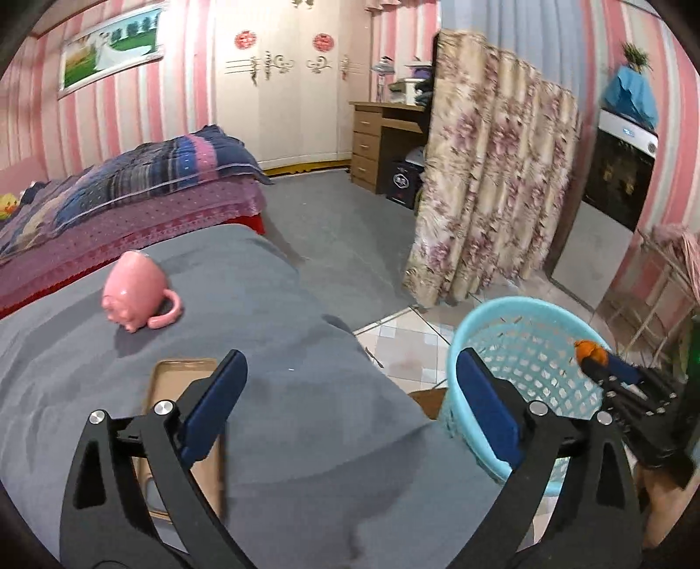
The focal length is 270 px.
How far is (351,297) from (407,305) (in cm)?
22.4

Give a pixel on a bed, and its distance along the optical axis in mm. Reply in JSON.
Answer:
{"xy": [131, 193], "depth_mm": 789}

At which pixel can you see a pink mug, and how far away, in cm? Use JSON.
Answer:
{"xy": [136, 298], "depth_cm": 22.3}

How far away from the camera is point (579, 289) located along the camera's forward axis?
3.496 ft

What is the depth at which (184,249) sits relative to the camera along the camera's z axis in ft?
1.178

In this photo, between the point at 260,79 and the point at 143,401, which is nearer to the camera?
the point at 143,401

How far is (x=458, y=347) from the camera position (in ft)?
0.794

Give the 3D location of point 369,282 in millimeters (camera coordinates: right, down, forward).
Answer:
(83, 17, 1160)

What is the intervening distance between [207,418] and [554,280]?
1635 millimetres

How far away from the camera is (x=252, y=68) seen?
171.6 cm

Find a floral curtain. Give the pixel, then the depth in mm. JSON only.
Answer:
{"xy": [490, 175], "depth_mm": 710}

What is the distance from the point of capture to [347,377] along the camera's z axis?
0.223 meters

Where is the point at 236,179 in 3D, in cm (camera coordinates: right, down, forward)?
(-47.0, -41.4, 100.5)

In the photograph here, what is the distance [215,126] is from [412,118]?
1.686m

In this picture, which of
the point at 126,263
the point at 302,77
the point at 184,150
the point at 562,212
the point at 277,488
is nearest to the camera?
the point at 277,488

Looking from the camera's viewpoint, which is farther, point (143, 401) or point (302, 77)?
point (302, 77)

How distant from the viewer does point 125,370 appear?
0.193 m

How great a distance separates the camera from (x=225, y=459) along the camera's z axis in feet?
0.496

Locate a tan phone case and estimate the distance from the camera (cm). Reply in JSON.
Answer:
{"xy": [184, 372], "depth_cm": 20.4}

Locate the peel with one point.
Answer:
(589,349)

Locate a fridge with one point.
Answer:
(621, 175)

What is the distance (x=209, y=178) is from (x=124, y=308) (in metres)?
0.918

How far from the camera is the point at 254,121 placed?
2.032 m
